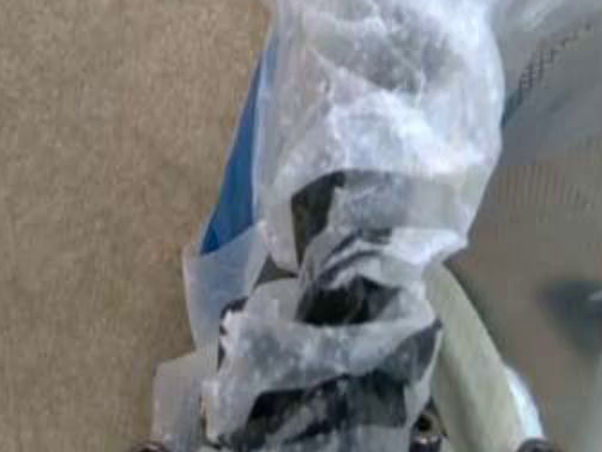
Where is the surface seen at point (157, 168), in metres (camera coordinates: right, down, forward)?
(-0.089, -0.026, 0.358)

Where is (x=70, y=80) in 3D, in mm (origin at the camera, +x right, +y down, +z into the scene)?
(-140, -66, 348)

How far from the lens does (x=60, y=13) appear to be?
1.171 ft

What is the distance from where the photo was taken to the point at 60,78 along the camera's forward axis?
1.134 feet

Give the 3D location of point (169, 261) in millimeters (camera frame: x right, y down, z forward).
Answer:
(-79, 16, 345)

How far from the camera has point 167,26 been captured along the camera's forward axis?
387mm

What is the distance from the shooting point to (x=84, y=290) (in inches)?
12.54

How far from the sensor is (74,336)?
1.017 feet

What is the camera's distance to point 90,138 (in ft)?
1.127

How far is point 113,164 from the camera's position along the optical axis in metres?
0.346

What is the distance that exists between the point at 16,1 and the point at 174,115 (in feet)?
0.350

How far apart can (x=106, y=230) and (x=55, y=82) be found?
75 millimetres

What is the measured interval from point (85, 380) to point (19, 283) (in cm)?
5.3

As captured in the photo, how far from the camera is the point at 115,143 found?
35.0 centimetres

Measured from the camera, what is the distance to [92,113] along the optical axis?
34.8 centimetres
